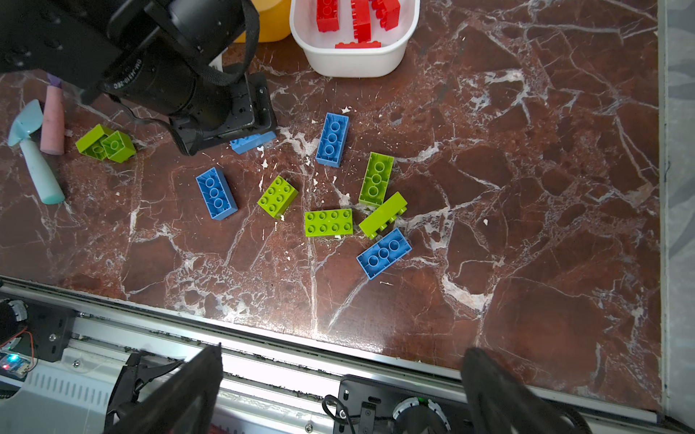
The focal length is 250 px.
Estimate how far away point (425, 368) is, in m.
0.308
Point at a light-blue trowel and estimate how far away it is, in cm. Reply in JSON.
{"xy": [47, 181], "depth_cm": 38.5}
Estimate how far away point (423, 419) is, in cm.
25.9
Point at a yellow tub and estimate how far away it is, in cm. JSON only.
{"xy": [276, 29], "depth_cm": 36.3}
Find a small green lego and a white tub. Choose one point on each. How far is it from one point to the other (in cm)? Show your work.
Small green lego: at (324, 223), depth ≈ 32.6 cm
White tub: at (334, 62), depth ≈ 32.6 cm
Difference in the image plane ≈ 20.2 cm
Depth difference = 32.6 - 32.6 = 0.0 cm
Distance = sqrt(difference in the image plane^2 + depth difference^2) = sqrt(20.2^2 + 0.0^2) = 20.2 cm
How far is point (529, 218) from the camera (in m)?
0.315
